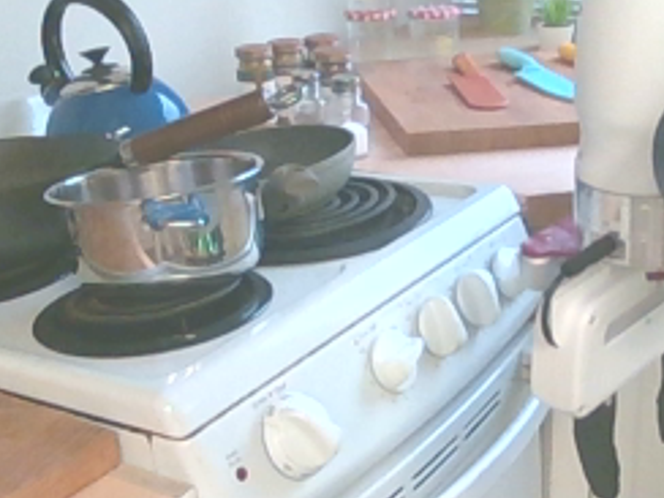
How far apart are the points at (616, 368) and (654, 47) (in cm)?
19.6
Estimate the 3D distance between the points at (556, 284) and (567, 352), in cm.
4.2
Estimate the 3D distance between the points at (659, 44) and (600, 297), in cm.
14.6
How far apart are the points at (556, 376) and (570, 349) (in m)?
0.022
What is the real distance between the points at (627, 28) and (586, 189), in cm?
10.2
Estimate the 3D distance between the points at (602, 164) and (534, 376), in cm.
13.3
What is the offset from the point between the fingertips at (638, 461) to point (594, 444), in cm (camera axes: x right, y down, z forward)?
-4.2, -2.0, -5.6
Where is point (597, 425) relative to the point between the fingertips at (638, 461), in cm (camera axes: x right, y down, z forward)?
-4.3, -3.4, -6.9
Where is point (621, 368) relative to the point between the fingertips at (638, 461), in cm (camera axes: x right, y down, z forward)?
-3.2, -7.2, -9.2
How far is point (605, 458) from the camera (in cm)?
70.0
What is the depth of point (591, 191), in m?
0.638
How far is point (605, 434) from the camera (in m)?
0.688
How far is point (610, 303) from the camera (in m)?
0.633
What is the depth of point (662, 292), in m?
0.682
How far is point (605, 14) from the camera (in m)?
0.587
